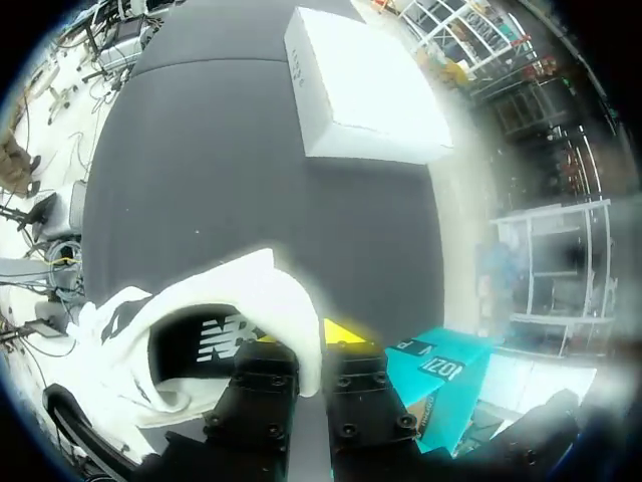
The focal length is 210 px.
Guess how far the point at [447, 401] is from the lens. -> 325 mm
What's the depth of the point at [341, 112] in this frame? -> 237 mm
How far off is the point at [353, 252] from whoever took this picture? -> 340 mm
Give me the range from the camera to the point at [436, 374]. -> 223 mm
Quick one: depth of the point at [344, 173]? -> 345 mm
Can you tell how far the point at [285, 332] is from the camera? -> 88 mm
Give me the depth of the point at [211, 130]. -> 275 mm
